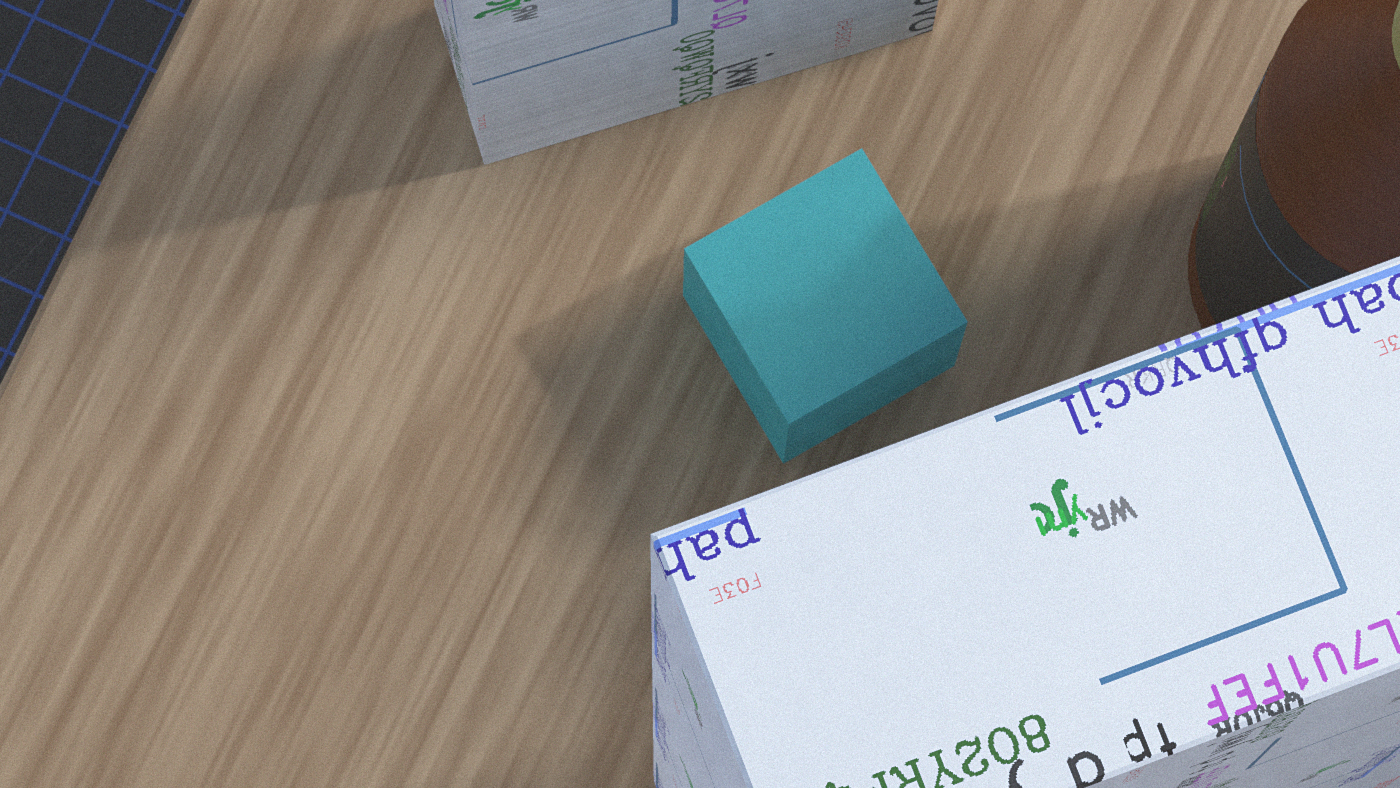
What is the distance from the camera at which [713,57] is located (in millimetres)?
952

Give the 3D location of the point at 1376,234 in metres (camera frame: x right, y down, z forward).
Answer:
(0.125, -0.030, 0.836)

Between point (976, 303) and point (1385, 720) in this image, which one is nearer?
point (1385, 720)

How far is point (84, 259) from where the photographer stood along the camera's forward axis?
38.36 inches

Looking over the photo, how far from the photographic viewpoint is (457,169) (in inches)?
38.55

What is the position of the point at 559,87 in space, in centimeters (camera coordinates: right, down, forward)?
(-2.9, -6.4, 93.8)

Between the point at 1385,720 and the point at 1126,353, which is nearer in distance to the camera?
the point at 1385,720

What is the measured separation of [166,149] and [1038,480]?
0.364 metres

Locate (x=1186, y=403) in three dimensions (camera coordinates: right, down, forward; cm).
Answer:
(7.2, 0.1, 66.5)

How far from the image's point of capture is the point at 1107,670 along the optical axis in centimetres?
65.7

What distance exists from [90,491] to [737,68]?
0.542 feet

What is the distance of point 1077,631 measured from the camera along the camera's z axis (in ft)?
2.158

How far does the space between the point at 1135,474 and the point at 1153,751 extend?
41 millimetres

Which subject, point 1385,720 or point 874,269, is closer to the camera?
point 1385,720

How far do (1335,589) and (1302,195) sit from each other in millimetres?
195

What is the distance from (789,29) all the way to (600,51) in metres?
0.048

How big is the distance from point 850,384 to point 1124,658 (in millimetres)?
274

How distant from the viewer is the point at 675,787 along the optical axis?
86.8 cm

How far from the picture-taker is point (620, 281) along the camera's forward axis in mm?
974

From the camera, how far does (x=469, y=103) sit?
0.959 m

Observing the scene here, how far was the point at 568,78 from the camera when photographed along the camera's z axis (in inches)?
36.75
